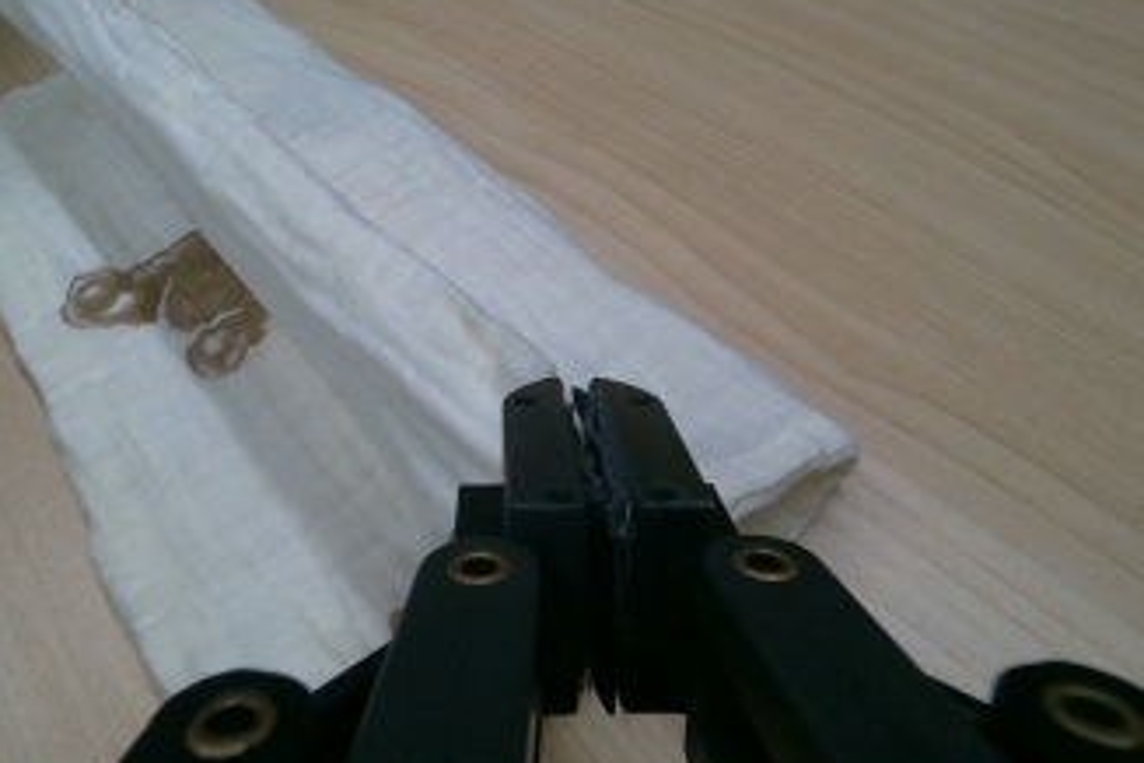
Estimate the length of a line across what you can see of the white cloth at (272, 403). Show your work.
True size ≈ 15.4 cm
Opposite edges: (120, 610), (461, 148)
Size in the image = √((461 - 120)² + (610 - 148)²) = 574 px
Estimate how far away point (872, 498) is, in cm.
17.0
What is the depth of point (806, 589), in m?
0.066
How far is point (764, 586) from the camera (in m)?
0.067
